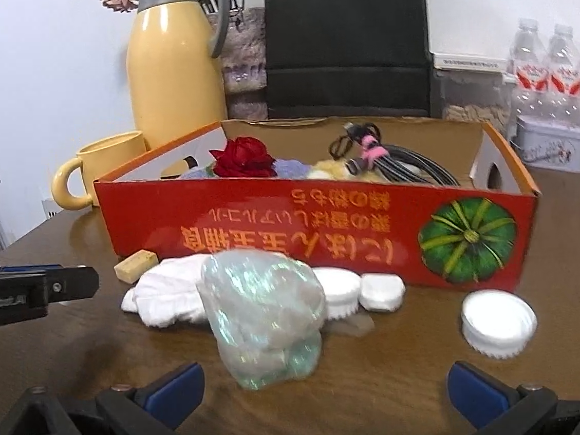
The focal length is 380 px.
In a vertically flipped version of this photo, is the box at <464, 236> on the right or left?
right
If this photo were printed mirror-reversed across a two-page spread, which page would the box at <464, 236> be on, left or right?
left
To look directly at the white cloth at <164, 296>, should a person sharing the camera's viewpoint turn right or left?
left
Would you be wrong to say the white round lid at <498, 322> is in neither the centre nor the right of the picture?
yes
